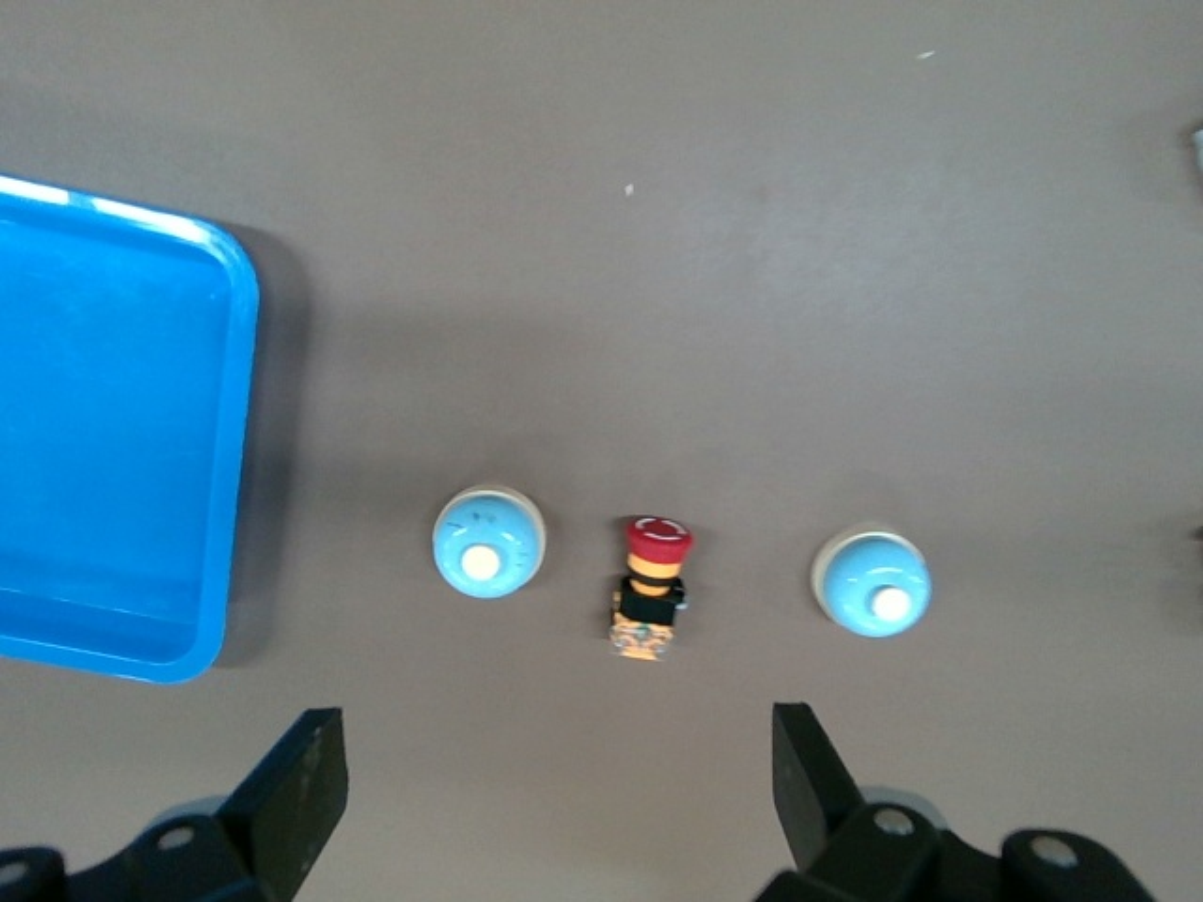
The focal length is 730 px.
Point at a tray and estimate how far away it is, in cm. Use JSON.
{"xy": [126, 301], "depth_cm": 39.6}
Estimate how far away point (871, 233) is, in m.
0.393
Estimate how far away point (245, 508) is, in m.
0.426
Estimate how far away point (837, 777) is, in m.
0.118
